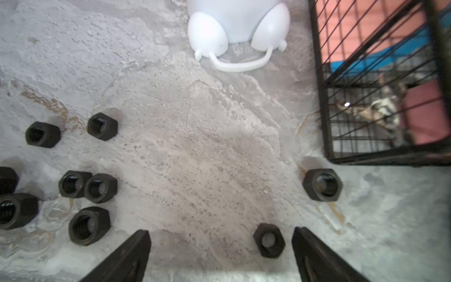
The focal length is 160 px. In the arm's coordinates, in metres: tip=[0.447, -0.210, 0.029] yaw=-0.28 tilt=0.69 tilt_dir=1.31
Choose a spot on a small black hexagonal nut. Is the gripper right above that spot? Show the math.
Small black hexagonal nut: at (90, 224)
Spot straight below the gripper: (221, 225)
Error right in the image ≈ -0.095 m
Error up in the image ≈ 0.000 m
Image right, in the arm's axes = (cos(yaw), sin(yaw)) = (cos(-0.28), sin(-0.28)) = (0.961, -0.276)
Image up, in the arm's axes = (-sin(yaw), cos(yaw)) = (0.276, 0.961)
Move = error right × image right + error up × image up = -0.095 × (0.961, -0.276) + 0.000 × (0.276, 0.961) = (-0.091, 0.026) m
New position = tip + move = (0.447, -0.210) + (-0.091, 0.026) = (0.356, -0.184) m
Length of the move = √((-0.091)² + 0.026²) = 0.095 m
Lined up (within 0.02 m)? 0.095 ≥ 0.02, so no
